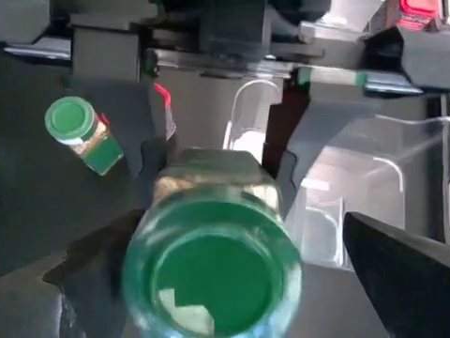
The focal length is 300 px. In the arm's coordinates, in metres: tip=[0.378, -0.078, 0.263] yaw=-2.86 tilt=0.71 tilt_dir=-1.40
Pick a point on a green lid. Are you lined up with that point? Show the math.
Green lid: at (211, 276)
Spot straight below the gripper: (248, 223)
Gap right in the image ≈ -0.016 m
Gap up in the image ≈ -0.018 m
Image right, in the arm's axes = (cos(yaw), sin(yaw)) = (cos(-2.86), sin(-2.86)) = (-0.961, -0.278)
Image up, in the arm's axes = (-sin(yaw), cos(yaw)) = (0.278, -0.961)
Move = gap right × image right + gap up × image up = -0.016 × (-0.961, -0.278) + (-0.018) × (0.278, -0.961) = (0.010, 0.022) m
Goal = tip + move = (0.378, -0.078) + (0.010, 0.022) = (0.388, -0.056) m
Length of the move = √(0.010² + 0.022²) = 0.024 m
Lined up (within 0.02 m)? 0.024 ≥ 0.02, so no
